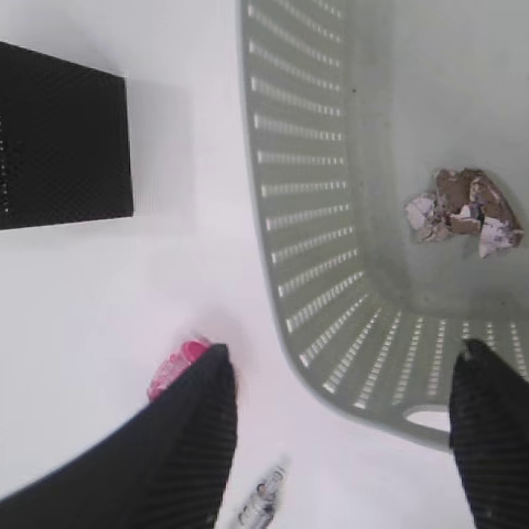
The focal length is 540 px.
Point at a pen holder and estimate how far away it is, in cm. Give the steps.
Position in the image: (56, 137)
Edges: (67, 61), (67, 223)
Span in pixels = 223 − 61 = 162 px
Actual span ≈ 7.1 cm
Depth = focal length × actual span ÷ span in pixels = 540 × 7.1 ÷ 162 = 23.7 cm
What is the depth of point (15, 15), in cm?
29.3
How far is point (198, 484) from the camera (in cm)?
9.2
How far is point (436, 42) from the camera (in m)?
0.243
